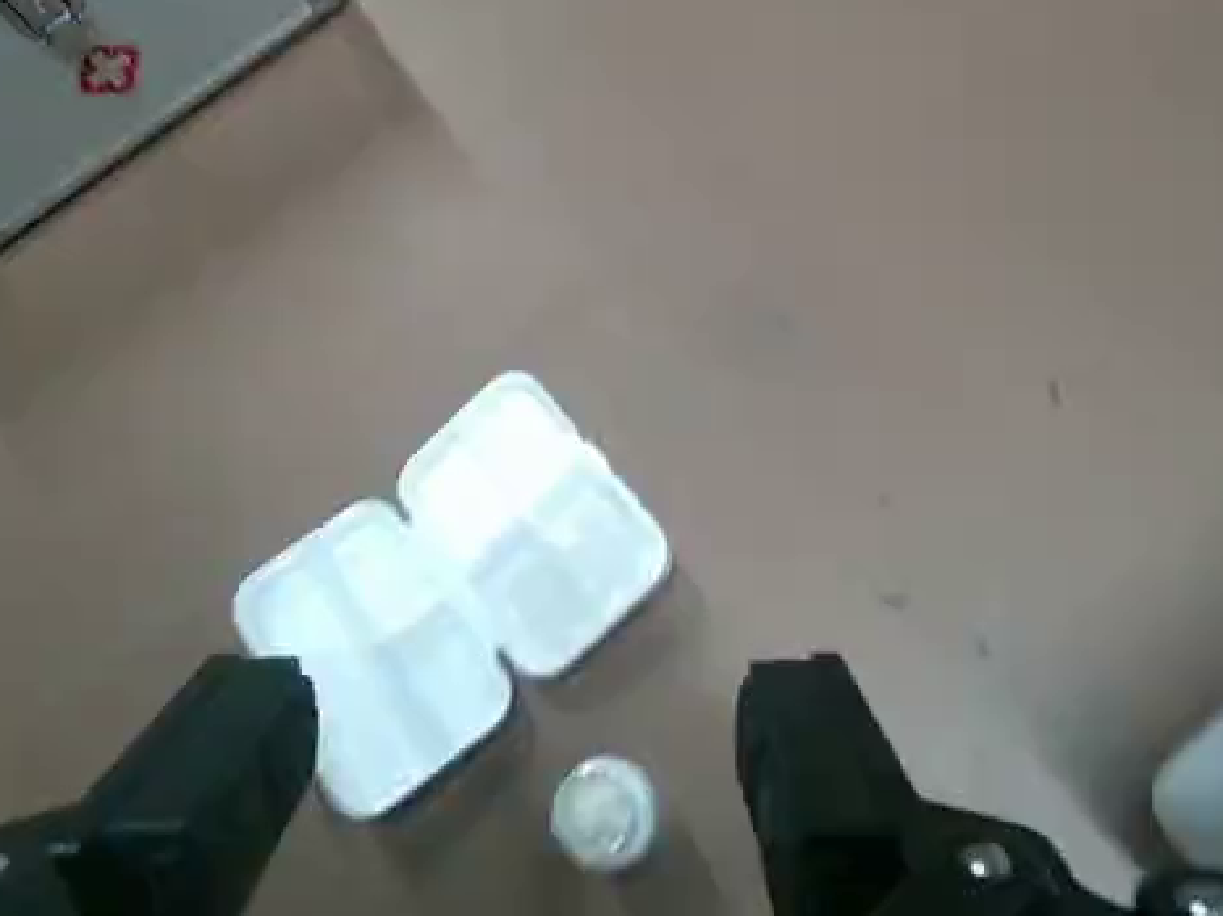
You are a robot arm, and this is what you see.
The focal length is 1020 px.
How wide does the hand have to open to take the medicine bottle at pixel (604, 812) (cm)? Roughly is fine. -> Roughly 3 cm
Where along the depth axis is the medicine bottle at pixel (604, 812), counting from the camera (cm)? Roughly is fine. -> Roughly 32 cm
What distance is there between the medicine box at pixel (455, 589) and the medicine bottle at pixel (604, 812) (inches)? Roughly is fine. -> Roughly 4 in
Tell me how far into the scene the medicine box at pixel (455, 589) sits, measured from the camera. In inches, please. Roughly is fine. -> Roughly 16 in
